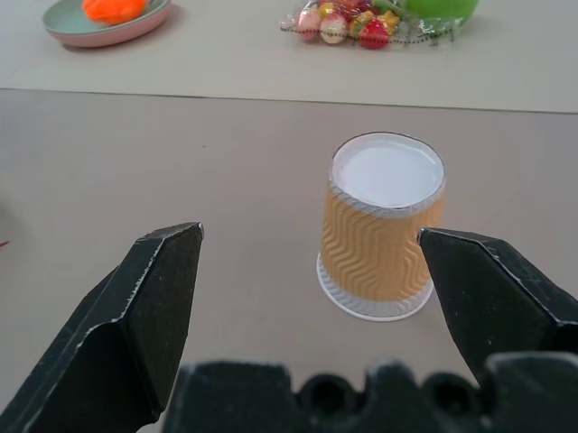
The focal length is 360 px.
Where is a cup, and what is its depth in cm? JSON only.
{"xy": [383, 238], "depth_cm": 16.2}
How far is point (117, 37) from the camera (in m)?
0.498
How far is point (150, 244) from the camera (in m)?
0.074
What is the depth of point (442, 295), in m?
0.092
